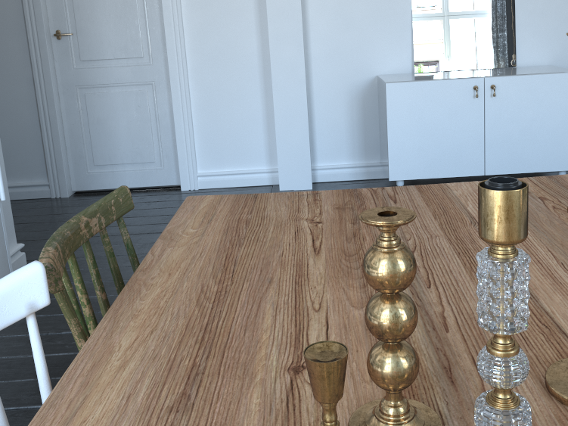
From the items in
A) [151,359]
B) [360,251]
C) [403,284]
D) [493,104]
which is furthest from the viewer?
[493,104]

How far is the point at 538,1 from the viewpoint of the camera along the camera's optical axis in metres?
4.31

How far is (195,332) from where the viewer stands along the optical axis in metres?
0.99

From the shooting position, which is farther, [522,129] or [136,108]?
[136,108]

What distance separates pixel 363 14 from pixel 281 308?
369cm

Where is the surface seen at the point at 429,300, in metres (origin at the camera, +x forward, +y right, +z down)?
(1.04, 0.23, 0.13)

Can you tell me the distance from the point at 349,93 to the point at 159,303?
11.9ft

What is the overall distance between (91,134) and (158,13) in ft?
3.19

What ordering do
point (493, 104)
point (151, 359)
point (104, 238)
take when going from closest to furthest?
point (151, 359) → point (104, 238) → point (493, 104)

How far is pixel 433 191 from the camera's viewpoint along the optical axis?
1.64 metres

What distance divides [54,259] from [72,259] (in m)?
0.18

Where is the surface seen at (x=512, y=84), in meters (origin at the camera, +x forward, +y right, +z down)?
(3.93, 1.39, -0.78)

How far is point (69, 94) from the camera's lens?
4677mm

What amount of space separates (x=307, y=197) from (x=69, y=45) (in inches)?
137

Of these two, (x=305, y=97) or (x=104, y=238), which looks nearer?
(x=104, y=238)

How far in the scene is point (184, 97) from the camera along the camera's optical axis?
4574mm

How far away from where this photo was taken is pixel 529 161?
4.06 metres

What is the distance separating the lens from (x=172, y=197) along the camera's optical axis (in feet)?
15.1

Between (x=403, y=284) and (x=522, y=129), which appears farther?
(x=522, y=129)

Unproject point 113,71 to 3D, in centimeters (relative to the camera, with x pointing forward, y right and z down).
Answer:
(462, -118, -98)

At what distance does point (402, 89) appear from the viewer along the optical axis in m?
3.97

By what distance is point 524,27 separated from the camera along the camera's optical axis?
436cm

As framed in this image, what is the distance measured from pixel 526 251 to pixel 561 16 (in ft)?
12.2
